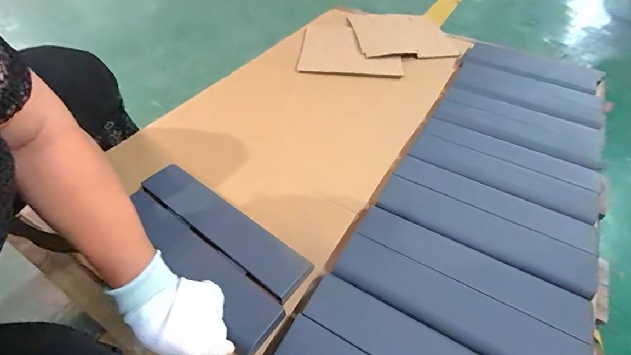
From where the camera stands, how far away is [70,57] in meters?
0.450

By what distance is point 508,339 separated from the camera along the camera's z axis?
1.340ft

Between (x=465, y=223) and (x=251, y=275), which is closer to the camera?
(x=251, y=275)

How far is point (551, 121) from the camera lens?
0.703m

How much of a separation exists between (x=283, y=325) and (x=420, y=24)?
3.552ft

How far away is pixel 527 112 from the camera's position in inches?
28.98

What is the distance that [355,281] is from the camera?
46.1 cm

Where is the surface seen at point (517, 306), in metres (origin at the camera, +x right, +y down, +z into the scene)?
(0.270, 0.172, 0.435)

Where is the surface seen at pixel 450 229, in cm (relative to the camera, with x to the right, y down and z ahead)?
(21.5, 8.2, 52.0)

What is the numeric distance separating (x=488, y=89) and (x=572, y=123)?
0.191 meters

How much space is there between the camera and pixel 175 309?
14.09 inches

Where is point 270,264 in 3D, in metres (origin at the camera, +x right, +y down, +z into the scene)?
(-0.065, 0.125, 0.466)

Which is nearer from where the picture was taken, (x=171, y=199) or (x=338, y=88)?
(x=171, y=199)

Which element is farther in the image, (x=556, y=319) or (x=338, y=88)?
(x=338, y=88)

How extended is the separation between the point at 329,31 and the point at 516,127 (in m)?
0.653

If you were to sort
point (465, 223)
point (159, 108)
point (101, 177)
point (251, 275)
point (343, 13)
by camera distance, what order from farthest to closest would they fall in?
1. point (343, 13)
2. point (159, 108)
3. point (465, 223)
4. point (251, 275)
5. point (101, 177)

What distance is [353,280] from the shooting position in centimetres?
46.1

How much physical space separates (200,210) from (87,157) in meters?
0.227

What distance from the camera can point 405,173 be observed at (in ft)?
1.974

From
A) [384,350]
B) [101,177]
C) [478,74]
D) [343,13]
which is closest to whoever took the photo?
[101,177]

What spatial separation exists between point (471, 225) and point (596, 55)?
1.208m

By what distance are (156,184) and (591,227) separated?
72.1 cm

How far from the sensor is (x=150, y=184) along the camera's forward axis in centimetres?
55.3
